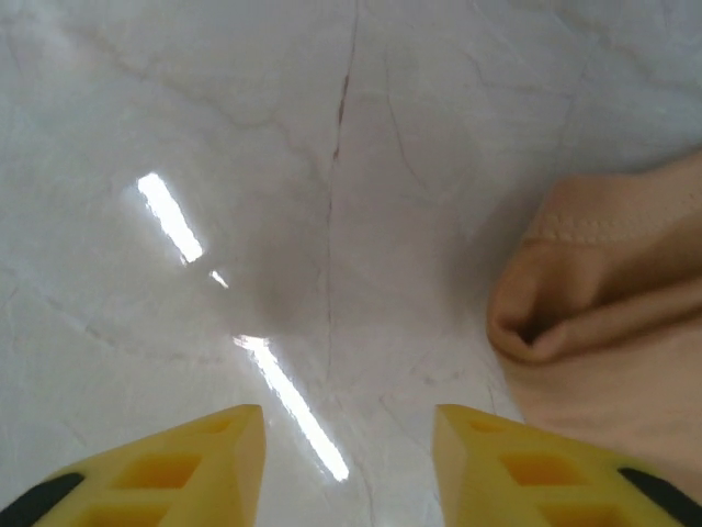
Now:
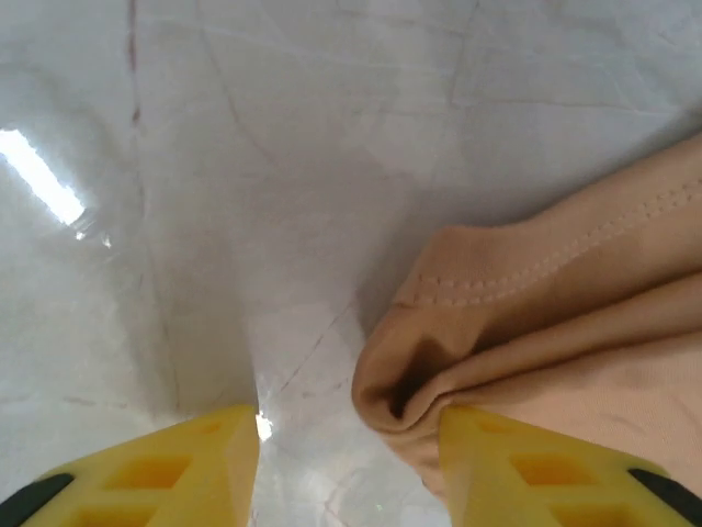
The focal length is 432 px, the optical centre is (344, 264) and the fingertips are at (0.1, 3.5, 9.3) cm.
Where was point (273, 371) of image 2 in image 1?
[404, 357]
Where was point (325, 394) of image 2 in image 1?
[444, 382]
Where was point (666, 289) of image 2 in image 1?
out of view
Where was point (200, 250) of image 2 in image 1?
[364, 251]
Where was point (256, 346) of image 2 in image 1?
[393, 334]
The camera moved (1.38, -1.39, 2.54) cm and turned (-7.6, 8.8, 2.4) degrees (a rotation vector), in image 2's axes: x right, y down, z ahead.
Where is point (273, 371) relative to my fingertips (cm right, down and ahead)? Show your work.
Match in image 1: (404, 357)
Lens distortion: small
Corrected for the turn = (404, 357) rotated by (7.6, -8.8, -2.4) degrees = (339, 297)
Shift in y = 297 - 371 = -74 px
Pixels from centre = 297 - 264 = 33 px
Depth = (focal length · move down - pixels from centre · move ahead) / shift = (432 · (-1.39) - 33 · 2.54) / (-74) = (-600.48 - 83.82) / (-74) = -684.3 / (-74) = 9.2 cm
Right of the camera = (x - centre x) · depth / focal length = (273 - 344) · 9.2 / 432 = -1.5 cm
Down from the camera = (y - centre y) · depth / focal length = (371 - 264) · 9.2 / 432 = 2.3 cm
From the fingertips = (right, down, depth) - fingertips = (-1.5, 2.3, 9.2) - (0.1, 3.5, 9.3) = (-1.6, -1.2, -0.1) cm
Would closing now pinch that exact spot? maybe
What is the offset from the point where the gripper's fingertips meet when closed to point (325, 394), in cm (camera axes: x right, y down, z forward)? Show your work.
Match in image 1: (444, 382)
Lens distortion: small
Corrected for the turn = (444, 382) rotated by (7.6, -8.8, -2.4) degrees = (378, 317)
Shift in y = 317 - 394 = -77 px
Pixels from centre = 317 - 264 = 53 px
Depth = (focal length · move down - pixels from centre · move ahead) / shift = (432 · (-1.39) - 53 · 2.54) / (-77) = (-600.48 - 134.62) / (-77) = -735.1 / (-77) = 9.5 cm
Right of the camera = (x - centre x) · depth / focal length = (325 - 344) · 9.5 / 432 = -0.4 cm
Down from the camera = (y - centre y) · depth / focal length = (394 - 264) · 9.5 / 432 = 2.9 cm
From the fingertips = (right, down, depth) - fingertips = (-0.4, 2.9, 9.5) - (0.1, 3.5, 9.3) = (-0.5, -0.6, 0.2) cm
Would closing now pinch that exact spot? maybe
